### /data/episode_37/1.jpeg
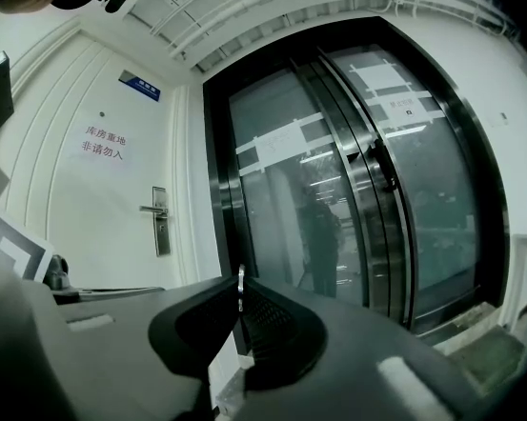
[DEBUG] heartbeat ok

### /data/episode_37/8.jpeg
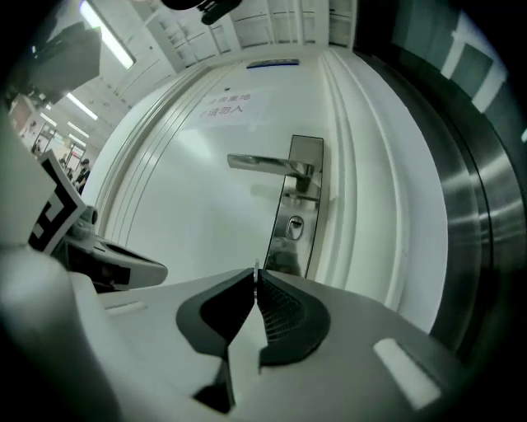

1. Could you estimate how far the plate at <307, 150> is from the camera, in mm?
235 millimeters.
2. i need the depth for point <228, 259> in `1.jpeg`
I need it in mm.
830 millimeters.
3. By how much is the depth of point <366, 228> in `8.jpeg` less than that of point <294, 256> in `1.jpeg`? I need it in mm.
668 millimeters.
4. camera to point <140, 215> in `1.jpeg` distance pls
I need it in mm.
486 millimeters.
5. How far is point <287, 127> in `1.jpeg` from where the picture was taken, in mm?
856 millimeters.
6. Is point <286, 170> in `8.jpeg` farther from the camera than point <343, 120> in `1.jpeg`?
No.
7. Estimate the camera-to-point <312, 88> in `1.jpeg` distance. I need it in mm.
783 millimeters.
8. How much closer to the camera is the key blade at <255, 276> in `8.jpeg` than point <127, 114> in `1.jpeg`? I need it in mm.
340 millimeters.
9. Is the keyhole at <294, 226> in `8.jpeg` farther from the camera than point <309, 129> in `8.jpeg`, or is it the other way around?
Point <309, 129> in `8.jpeg`.
